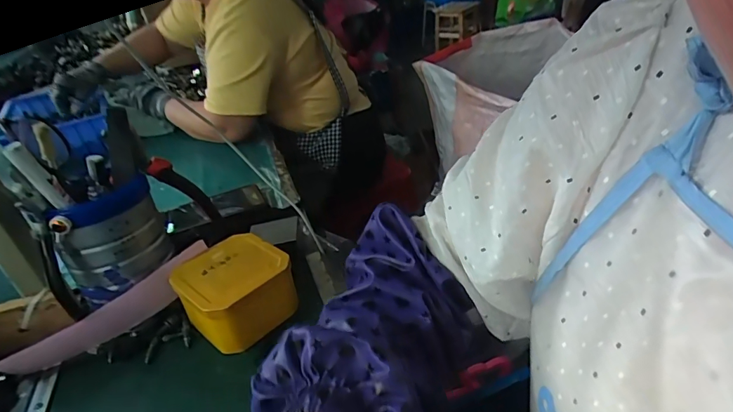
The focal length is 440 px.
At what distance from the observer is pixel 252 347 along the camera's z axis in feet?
1.452

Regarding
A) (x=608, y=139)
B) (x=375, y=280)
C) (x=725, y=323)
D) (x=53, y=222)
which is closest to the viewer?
(x=725, y=323)

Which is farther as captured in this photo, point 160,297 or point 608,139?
point 160,297

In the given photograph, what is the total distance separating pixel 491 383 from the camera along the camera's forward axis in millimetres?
612

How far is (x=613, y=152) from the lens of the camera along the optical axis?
214mm

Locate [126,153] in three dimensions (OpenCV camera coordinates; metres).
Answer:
(-0.233, -0.051, 0.441)

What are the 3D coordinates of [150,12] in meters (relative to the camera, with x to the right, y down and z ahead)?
(-0.583, -0.522, 1.231)

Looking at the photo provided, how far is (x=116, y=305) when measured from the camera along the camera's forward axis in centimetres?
45.0

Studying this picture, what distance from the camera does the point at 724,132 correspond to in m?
0.180

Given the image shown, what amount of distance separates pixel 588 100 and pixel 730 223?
88mm

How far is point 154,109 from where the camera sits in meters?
1.043

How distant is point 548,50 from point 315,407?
1079mm

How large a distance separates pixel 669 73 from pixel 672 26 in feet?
0.076

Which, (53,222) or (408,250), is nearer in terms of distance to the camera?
(408,250)

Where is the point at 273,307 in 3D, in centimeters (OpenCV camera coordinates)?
(-9.4, 10.2, 45.1)

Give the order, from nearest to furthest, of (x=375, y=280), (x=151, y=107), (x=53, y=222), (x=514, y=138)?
(x=514, y=138)
(x=375, y=280)
(x=53, y=222)
(x=151, y=107)

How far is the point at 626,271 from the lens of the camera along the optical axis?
208mm

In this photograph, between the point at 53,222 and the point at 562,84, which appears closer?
the point at 562,84

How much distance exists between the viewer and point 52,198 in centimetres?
41.0

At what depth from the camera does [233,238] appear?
502 millimetres

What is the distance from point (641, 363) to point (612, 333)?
0.020 metres

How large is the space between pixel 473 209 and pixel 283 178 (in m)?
0.523

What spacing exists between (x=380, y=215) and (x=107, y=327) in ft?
1.051
